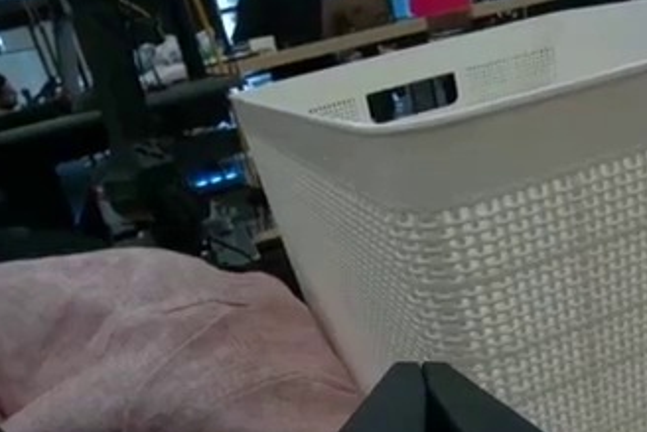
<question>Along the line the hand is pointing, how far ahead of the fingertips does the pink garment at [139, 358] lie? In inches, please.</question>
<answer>8.7 in</answer>
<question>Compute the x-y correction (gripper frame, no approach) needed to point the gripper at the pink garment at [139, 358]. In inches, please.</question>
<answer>left 5.3 in and down 4.3 in</answer>
